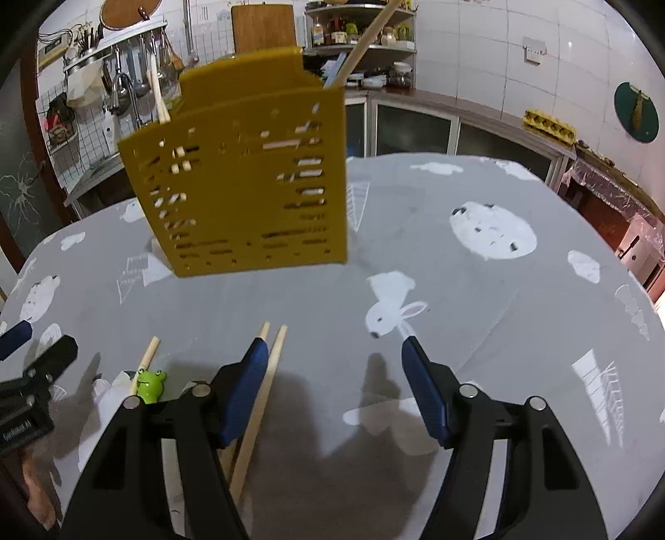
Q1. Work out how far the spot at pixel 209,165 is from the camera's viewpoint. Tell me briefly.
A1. It's about 13.3 cm away.

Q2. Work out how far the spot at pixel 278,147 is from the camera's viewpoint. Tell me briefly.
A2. It's about 13.3 cm away.

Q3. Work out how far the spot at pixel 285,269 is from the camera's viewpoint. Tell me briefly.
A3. It's about 19.6 cm away.

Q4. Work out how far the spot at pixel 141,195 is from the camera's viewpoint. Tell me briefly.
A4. It's about 13.7 cm away.

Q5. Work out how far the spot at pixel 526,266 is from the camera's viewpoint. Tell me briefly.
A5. It's about 18.6 cm away.

